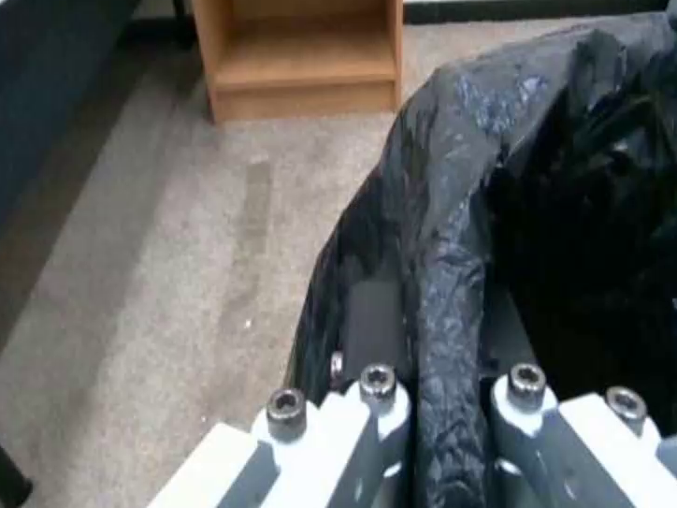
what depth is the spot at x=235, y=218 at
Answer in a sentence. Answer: The spot at x=235, y=218 sits about 803 millimeters away.
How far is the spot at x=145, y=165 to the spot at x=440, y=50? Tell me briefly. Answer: Best guess: 740 millimeters.
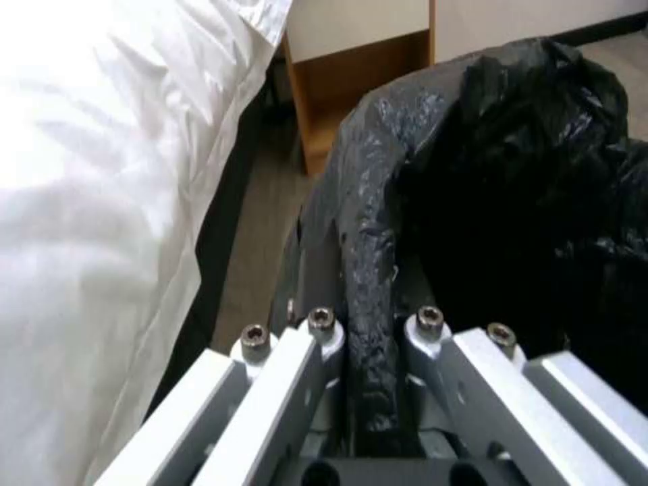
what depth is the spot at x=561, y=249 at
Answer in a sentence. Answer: The spot at x=561, y=249 sits about 187 millimeters away.
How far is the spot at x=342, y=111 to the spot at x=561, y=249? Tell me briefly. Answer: Best guess: 1022 millimeters.
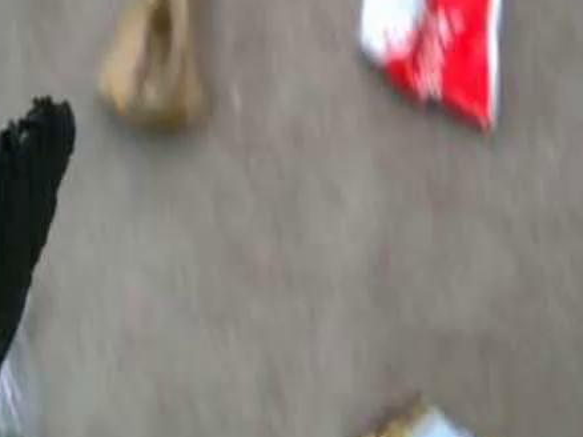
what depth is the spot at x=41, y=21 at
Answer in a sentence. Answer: The spot at x=41, y=21 sits about 579 millimeters away.
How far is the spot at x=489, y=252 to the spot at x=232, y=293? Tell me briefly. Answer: Best guess: 165 millimeters.
